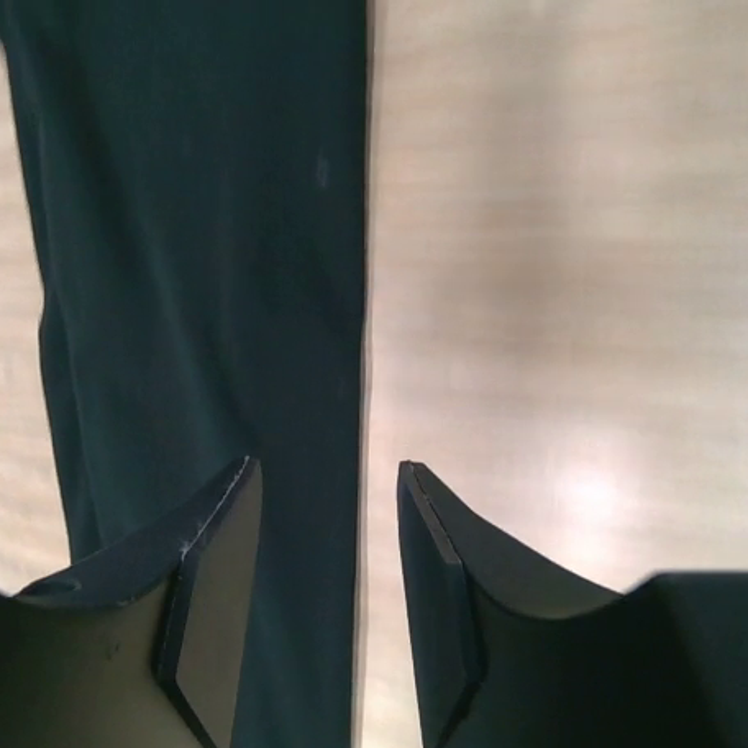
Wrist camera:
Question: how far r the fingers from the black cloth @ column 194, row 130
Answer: about 0.13 meters

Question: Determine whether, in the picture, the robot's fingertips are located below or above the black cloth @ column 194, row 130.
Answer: below

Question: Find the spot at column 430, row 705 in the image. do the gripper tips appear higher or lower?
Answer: higher

